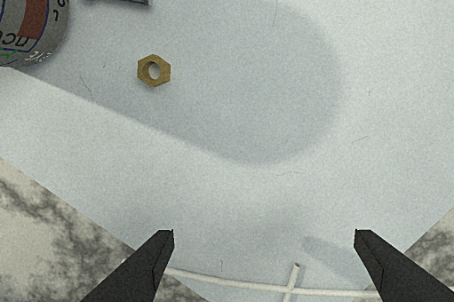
| horizontal and vertical fingertip correction for the nut (centimeters; positive means right and down) | [-6.7, -7.3] |
| the nut forward separation from fingertips along the approach axis (centimeters) | 5.0 |
| lateral and vertical gripper move to the spot at pixel (260, 47) (centimeters; use signs: + is right and down) | [0.0, -8.7] |
| TCP to the spot at pixel (260, 47) along tool axis (centimeters) | 5.3 |
